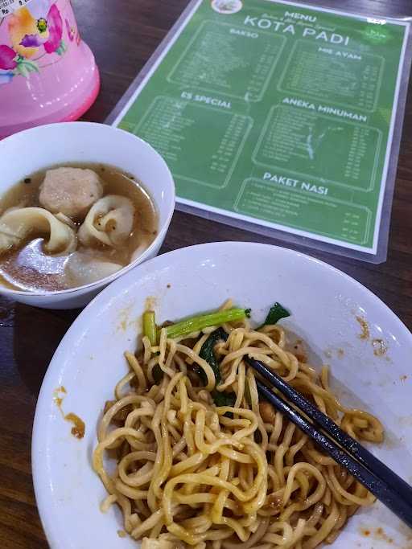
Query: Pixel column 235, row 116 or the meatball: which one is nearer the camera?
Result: the meatball
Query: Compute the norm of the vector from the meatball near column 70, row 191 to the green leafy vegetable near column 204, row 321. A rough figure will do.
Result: 0.11 m
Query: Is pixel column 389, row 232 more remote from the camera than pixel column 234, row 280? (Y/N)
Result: Y
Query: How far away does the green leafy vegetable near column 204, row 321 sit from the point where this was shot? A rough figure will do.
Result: 0.38 m
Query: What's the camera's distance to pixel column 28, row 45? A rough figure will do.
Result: 0.43 m
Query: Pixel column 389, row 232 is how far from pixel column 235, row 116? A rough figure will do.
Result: 0.14 m
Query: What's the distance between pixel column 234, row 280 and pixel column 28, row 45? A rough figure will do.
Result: 0.19 m
